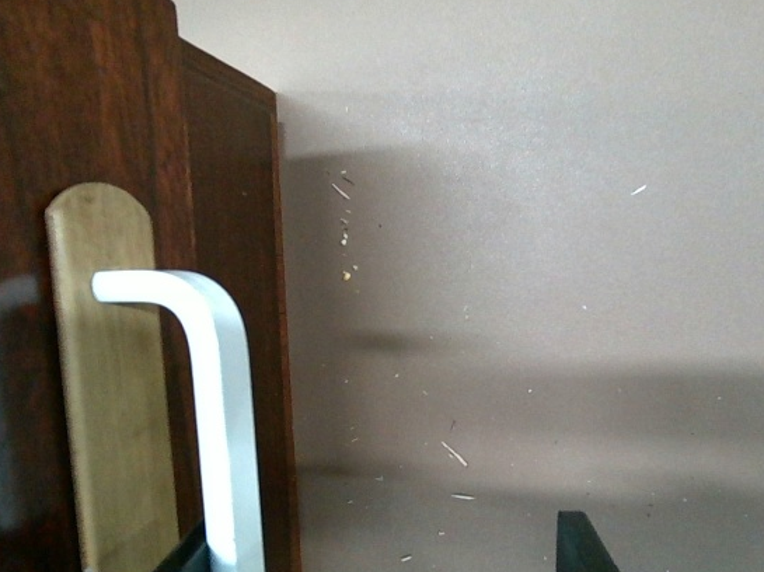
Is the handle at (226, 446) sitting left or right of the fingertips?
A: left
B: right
A
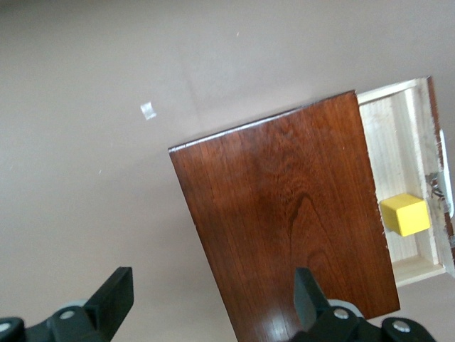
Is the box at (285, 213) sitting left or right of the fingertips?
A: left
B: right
B
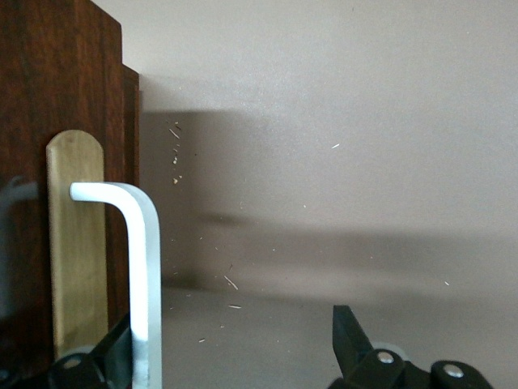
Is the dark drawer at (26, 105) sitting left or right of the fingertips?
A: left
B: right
A
